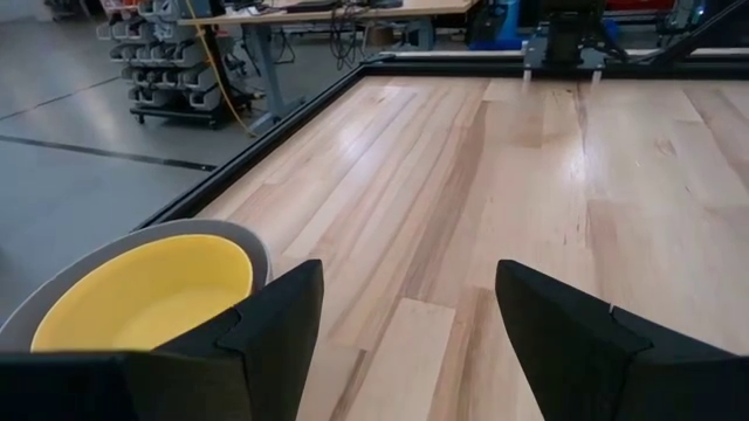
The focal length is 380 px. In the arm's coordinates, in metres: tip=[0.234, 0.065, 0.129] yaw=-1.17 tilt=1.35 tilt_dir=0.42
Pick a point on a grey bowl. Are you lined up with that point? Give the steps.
Grey bowl: at (19, 328)
Going straight down, the gripper lands: below the image
Error right in the image ~ -0.232 m
Error up in the image ~ 0.069 m
Image right, in the arm's axes = (cos(yaw), sin(yaw)) = (cos(-1.17), sin(-1.17)) = (0.390, -0.921)
Image up, in the arm's axes = (-sin(yaw), cos(yaw)) = (0.921, 0.390)
Move = error right * image right + error up * image up = -0.232 * (0.390, -0.921) + 0.069 * (0.921, 0.390) = (-0.027, 0.241) m
New position = tip + move = (0.234, 0.065) + (-0.027, 0.241) = (0.207, 0.306) m
Length of the move = sqrt((-0.027)**2 + 0.241**2) = 0.243 m
Lined up (within 0.02 m)? 0.243 >= 0.02, so no
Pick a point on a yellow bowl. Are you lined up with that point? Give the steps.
Yellow bowl: at (178, 280)
Going straight down, the gripper lands: below the image
Error right in the image ~ -0.171 m
Error up in the image ~ 0.130 m
Image right, in the arm's axes = (cos(yaw), sin(yaw)) = (cos(-1.17), sin(-1.17)) = (0.390, -0.921)
Image up, in the arm's axes = (-sin(yaw), cos(yaw)) = (0.921, 0.390)
Move = error right * image right + error up * image up = -0.171 * (0.390, -0.921) + 0.130 * (0.921, 0.390) = (0.053, 0.208) m
New position = tip + move = (0.234, 0.065) + (0.053, 0.208) = (0.287, 0.273) m
Length of the move = sqrt(0.053**2 + 0.208**2) = 0.215 m
Lined up (within 0.02 m)? 0.215 >= 0.02, so no
